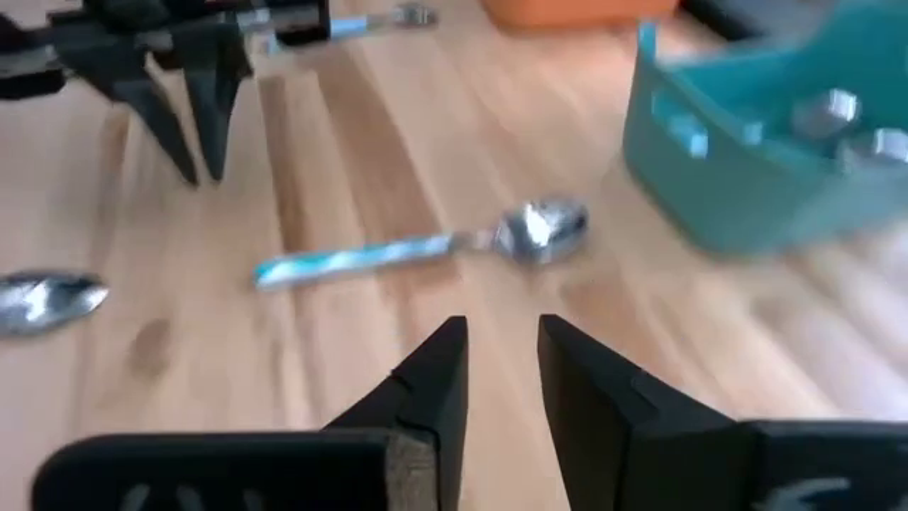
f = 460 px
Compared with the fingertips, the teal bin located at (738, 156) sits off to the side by 11.6 centimetres right.
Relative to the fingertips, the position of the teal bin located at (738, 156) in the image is higher.
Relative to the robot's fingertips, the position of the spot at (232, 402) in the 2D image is lower.
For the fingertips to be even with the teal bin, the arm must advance 11.8 centimetres.
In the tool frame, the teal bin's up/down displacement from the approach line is 2.5 centimetres up.
